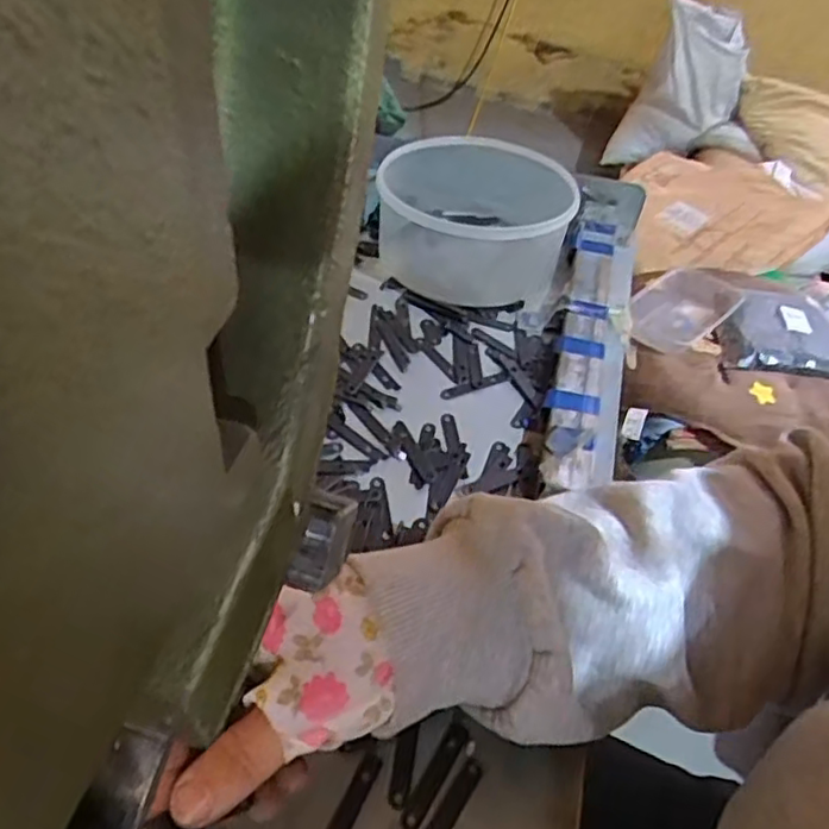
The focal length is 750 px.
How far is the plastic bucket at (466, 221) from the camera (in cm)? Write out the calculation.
Edges: (379, 203), (580, 203)
Actual span ≈ 15.9 cm
Span in the image = 580 - 379 = 201 px
Depth = focal length · actual span / span in the image = 750 · 15.9 / 201 = 59.3 cm
